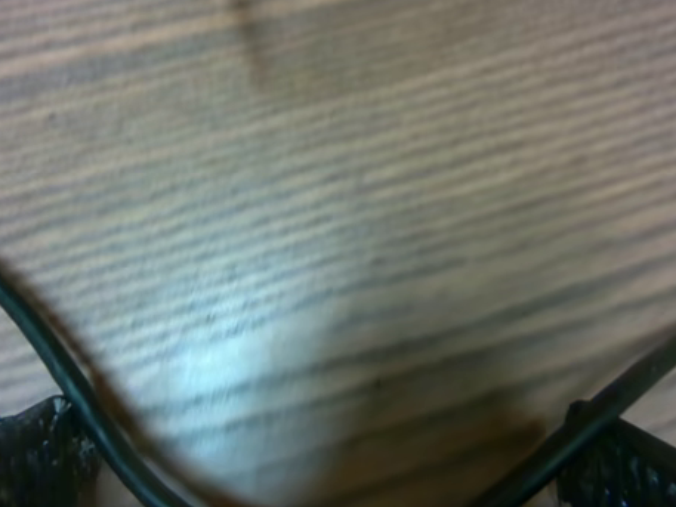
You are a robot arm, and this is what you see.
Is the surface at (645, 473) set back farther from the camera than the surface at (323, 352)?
Nope.

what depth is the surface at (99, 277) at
0.106 metres.

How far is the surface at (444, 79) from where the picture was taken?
0.123 metres.

